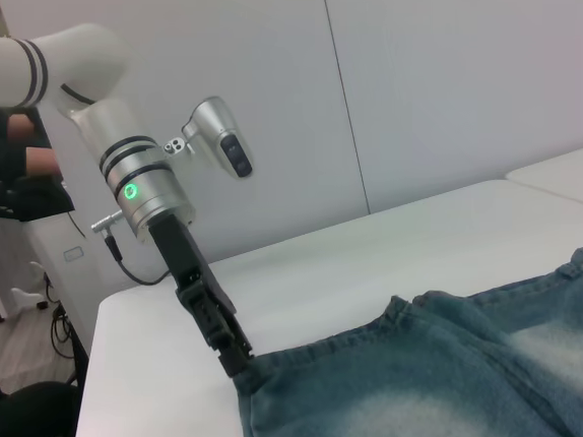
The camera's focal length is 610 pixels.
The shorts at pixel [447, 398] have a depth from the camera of forty-four centimetres.
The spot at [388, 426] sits forty-three centimetres from the camera.
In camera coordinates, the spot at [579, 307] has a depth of fifty-one centimetres.
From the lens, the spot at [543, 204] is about seventy-seven centimetres away.
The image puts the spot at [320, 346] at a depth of fifty-four centimetres.
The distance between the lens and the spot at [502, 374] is forty-four centimetres.
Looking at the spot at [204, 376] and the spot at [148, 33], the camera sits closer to the spot at [204, 376].
